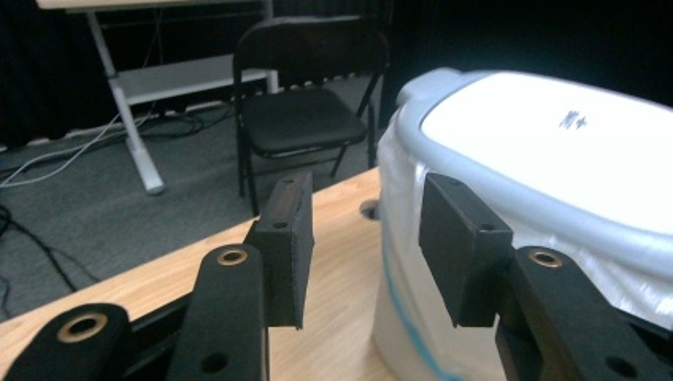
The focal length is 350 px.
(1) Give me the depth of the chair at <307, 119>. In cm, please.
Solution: 110.5 cm.
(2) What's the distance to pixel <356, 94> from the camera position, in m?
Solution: 2.224 m.
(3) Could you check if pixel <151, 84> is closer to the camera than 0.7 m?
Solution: Nope.
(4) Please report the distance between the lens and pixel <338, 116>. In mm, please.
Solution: 1134 mm.
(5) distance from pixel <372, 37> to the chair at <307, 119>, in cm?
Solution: 32.9 cm.
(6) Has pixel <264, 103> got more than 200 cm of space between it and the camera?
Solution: Nope.
